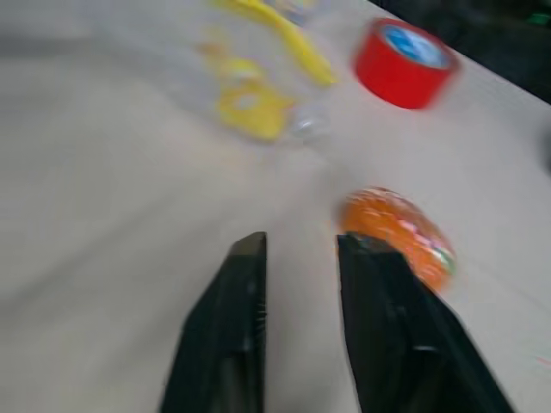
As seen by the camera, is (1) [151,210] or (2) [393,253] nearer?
(2) [393,253]

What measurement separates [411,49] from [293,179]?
9.76 inches

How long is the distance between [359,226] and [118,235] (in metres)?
0.14

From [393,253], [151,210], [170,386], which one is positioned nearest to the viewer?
[170,386]

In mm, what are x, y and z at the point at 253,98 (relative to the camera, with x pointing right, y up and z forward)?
(-15, 96, 296)

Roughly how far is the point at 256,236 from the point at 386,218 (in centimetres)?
13.3

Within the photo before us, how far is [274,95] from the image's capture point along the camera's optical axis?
307 millimetres

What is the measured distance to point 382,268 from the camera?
2.79 inches

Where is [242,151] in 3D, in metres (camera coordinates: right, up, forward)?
(-0.021, 0.042, 0.253)

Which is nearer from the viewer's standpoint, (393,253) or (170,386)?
(170,386)

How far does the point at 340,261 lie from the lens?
92 mm

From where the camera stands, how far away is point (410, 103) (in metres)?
0.37

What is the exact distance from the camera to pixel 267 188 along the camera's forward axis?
0.24 meters

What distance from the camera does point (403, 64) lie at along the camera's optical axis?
33.9 cm

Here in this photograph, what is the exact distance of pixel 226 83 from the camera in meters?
0.30

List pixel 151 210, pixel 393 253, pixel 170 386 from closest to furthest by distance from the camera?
1. pixel 170 386
2. pixel 393 253
3. pixel 151 210

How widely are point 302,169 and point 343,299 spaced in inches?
6.96

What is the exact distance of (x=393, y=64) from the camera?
1.117ft

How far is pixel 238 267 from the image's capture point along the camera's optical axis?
0.243ft

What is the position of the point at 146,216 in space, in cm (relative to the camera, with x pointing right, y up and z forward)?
(-7.1, -0.5, 19.5)

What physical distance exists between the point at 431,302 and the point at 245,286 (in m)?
0.04

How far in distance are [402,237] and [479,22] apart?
3.001 feet
